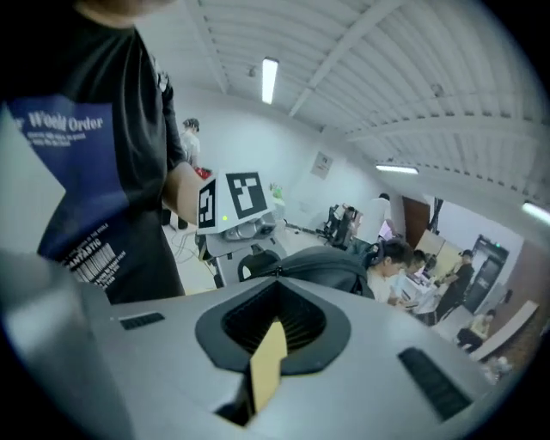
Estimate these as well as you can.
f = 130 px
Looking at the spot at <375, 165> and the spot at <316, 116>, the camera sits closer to the spot at <316, 116>.
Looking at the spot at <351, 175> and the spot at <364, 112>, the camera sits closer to the spot at <364, 112>.
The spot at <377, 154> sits 2.96 m from the camera.
